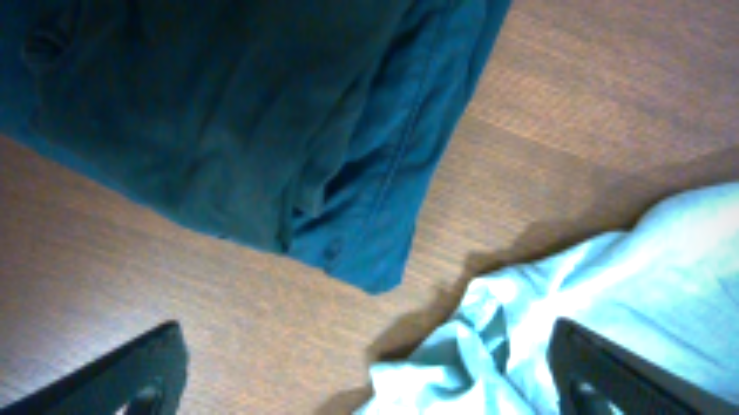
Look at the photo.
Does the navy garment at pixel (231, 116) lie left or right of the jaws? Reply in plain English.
Left!
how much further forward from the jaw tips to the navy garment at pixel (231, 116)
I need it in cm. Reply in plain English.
It's 8.4 centimetres.
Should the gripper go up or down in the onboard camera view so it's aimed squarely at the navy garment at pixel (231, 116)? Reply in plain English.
Up in the wrist-cam view.
